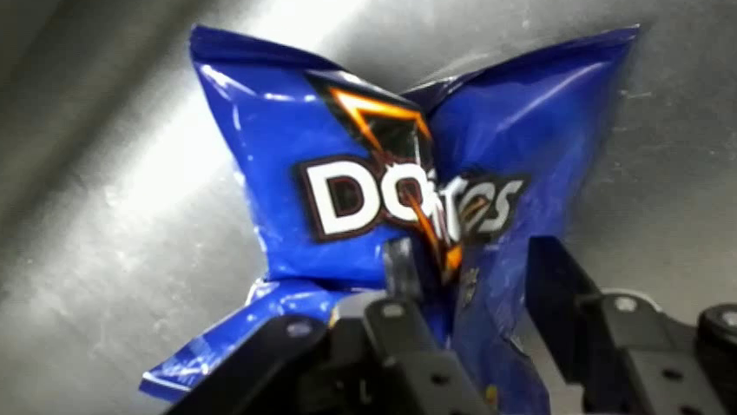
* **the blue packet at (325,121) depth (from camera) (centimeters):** 16
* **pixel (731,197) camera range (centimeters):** 20
